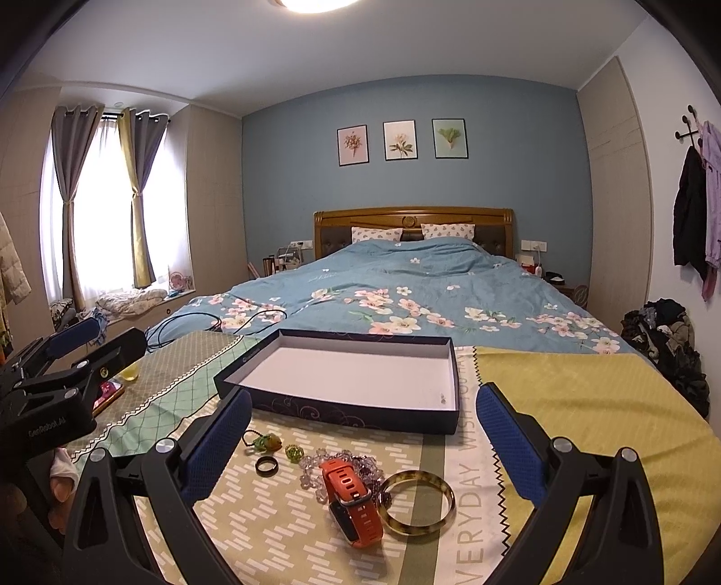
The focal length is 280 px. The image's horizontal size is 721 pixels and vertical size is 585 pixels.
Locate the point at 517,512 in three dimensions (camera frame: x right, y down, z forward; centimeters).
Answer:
(12.1, 15.7, 14.8)

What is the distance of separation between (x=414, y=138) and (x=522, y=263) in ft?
4.850

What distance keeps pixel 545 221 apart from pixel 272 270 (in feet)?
8.601

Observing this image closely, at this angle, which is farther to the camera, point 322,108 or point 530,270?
point 322,108

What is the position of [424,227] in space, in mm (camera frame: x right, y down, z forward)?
(513, -700, 2177)

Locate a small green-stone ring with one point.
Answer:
(294,451)

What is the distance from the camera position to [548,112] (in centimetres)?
161.3

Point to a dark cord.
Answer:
(265, 441)

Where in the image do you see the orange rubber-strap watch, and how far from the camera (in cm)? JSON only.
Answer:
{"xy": [353, 499], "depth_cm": 13.3}

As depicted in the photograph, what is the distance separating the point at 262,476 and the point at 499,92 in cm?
297.4

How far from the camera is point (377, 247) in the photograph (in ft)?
6.935

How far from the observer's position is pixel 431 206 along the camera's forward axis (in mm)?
2272

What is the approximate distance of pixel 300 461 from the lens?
231 millimetres

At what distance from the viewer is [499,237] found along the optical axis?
80.96 inches

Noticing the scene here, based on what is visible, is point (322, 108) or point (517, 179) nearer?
point (517, 179)

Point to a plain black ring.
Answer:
(265, 465)

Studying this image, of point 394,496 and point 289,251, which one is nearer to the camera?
point 394,496

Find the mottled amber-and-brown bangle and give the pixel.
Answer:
(417, 501)

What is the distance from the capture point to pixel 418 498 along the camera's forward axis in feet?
0.605

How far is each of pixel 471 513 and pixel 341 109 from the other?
2982 mm

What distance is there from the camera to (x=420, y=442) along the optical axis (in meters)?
0.251

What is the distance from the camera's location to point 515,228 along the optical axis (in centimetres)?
209.5
